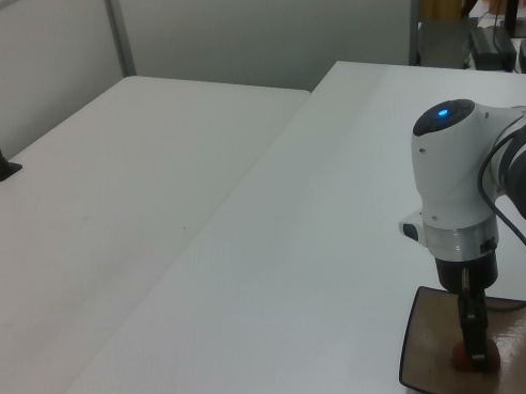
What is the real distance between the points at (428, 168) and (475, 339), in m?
0.23
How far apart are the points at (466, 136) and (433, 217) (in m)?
0.11
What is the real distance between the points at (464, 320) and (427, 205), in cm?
15.2
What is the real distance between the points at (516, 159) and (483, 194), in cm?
7.0
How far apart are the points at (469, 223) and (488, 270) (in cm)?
8.1
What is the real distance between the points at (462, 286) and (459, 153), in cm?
18.3
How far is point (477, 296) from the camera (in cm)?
81.2
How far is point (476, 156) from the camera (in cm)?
71.8
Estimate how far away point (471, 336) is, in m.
0.81
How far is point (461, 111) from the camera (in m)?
0.71
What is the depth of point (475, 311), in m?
0.82
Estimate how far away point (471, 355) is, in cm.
82.1
